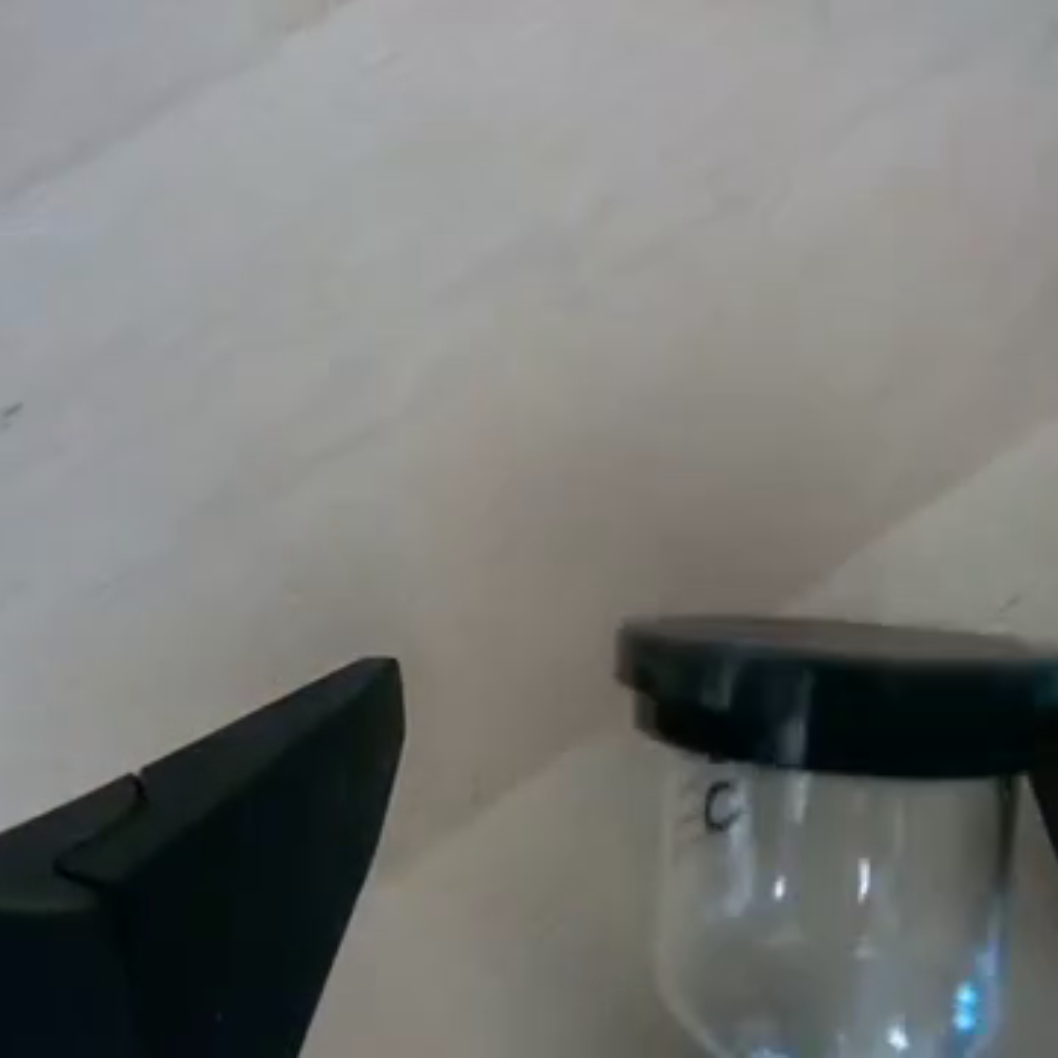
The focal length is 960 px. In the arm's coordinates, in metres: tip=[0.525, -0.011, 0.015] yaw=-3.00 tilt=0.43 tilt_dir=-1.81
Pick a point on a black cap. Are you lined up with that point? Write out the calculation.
Black cap: at (847, 662)
Spot straight below the gripper: (708, 704)
Error right in the picture ≈ 0.006 m
Error up in the picture ≈ 0.007 m
Picture right, in the arm's axes = (cos(yaw), sin(yaw)) = (cos(-3.00), sin(-3.00)) = (-0.990, -0.141)
Picture up, in the arm's axes = (-sin(yaw), cos(yaw)) = (0.141, -0.990)
Move = error right × picture right + error up × picture up = 0.006 × (-0.990, -0.141) + 0.007 × (0.141, -0.990) = (-0.005, -0.008) m
Goal = tip + move = (0.525, -0.011) + (-0.005, -0.008) = (0.520, -0.019) m
Length of the move = √((-0.005)² + (-0.008)²) = 0.009 m
Lined up (within 0.02 m)? 0.009 < 0.02, so yes
